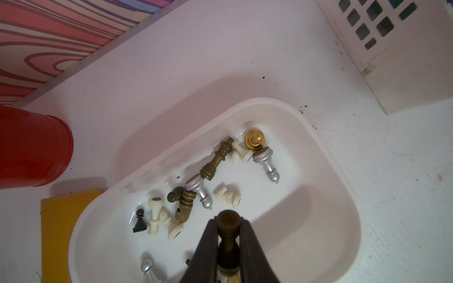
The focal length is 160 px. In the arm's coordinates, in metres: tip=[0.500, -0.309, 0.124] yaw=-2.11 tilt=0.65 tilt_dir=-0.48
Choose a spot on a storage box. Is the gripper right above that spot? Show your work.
Storage box: at (269, 100)
Spot straight below the gripper: (227, 228)
Offset right in the image: about 0.039 m
Offset up in the image: about 0.093 m
Image right, in the arm's axes = (cos(yaw), sin(yaw)) = (cos(-2.11), sin(-2.11)) = (-0.513, -0.858)
Image up, in the arm's axes = (-sin(yaw), cos(yaw)) = (0.858, -0.513)
Move = offset right * image right + offset up * image up = 0.039 * (-0.513, -0.858) + 0.093 * (0.858, -0.513) = (0.060, -0.081) m
Goal = tip + move = (0.500, -0.309) + (0.060, -0.081) = (0.560, -0.390) m
Distance to move = sqrt(0.060^2 + (-0.081)^2) = 0.101 m
Lined up (within 0.02 m)? 0.101 >= 0.02, so no
